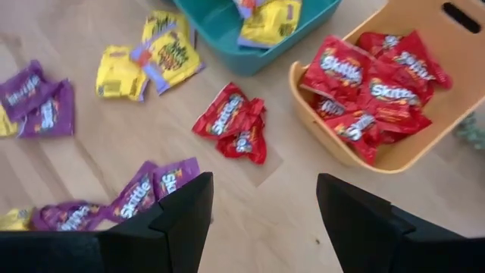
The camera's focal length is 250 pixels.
Input: Would nudging the camera rightward bring the small yellow packet at (16, 220) closer to the middle of the view?
Output: no
Input: Would it be a mistake to describe the purple packet at (172, 175) as being to the left of the small yellow packet at (16, 220) in this photo?
Output: yes
Input: With x growing to the right, is centre_x minus the orange bin at (455, 45)'s x greater than zero?
Output: no
Input: Reading the image line by line, starting at the top like a page of text, which of the purple packet at (172, 175) or the small yellow packet at (16, 220) comes earlier?
Output: the purple packet
